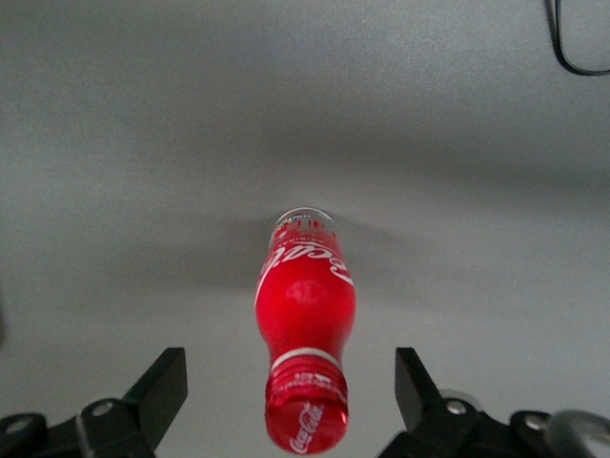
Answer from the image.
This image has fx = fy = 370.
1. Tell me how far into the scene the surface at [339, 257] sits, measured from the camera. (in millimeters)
~199 mm.
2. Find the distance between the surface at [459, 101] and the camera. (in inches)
~10.4 in.
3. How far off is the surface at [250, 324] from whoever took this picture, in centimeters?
~31.0 cm.
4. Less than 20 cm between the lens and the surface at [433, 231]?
No.
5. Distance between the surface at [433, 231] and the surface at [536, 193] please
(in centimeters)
~8.5 cm.
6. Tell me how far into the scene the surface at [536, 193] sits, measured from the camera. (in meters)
~0.285 m.
